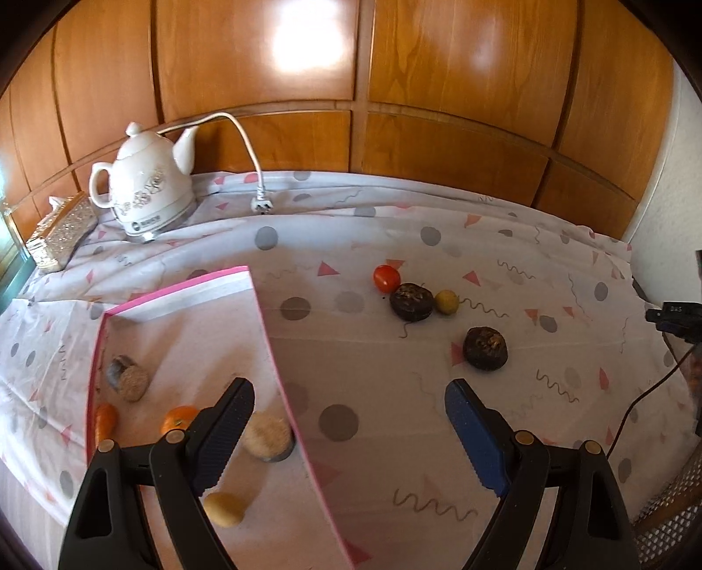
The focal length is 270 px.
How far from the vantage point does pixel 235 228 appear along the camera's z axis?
313 millimetres

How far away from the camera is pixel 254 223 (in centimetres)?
31.7

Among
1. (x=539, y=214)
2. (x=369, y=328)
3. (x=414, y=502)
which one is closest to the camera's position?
(x=414, y=502)

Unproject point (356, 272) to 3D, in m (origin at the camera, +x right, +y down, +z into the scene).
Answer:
(0.008, -0.039, 0.311)

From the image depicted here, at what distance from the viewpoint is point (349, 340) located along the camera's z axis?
24.7 centimetres

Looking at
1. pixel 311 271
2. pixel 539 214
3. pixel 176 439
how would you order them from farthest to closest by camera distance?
pixel 539 214 > pixel 311 271 > pixel 176 439

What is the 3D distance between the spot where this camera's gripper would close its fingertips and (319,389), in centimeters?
9.1

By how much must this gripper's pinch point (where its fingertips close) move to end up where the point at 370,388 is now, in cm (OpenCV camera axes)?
(1.8, 3.4, 8.5)

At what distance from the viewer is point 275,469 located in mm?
162

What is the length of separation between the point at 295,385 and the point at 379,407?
0.07 m

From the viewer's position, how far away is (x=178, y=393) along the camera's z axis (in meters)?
0.19

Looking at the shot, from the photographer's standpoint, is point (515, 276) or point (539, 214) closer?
point (515, 276)

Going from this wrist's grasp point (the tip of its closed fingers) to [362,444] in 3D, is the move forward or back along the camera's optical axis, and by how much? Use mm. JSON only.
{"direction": "forward", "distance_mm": 53}

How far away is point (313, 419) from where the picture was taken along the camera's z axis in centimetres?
19.4

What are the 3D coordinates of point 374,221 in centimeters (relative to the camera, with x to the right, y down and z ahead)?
(3.5, -11.4, 35.3)

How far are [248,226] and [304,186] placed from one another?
0.17 meters

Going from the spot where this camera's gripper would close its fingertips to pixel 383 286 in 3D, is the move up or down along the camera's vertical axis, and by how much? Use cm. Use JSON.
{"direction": "up", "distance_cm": 5.5}

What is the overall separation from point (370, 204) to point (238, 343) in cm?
29.2

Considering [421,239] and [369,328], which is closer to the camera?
[369,328]

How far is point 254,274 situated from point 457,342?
23.2 cm

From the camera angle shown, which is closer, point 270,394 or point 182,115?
point 270,394

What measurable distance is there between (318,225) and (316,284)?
9.3cm

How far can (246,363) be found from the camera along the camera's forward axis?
217 millimetres

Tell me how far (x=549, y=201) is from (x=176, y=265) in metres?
0.70

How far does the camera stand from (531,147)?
361 mm

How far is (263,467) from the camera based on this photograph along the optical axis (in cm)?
16.2

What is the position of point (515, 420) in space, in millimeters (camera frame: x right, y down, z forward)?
(153, 106, 197)
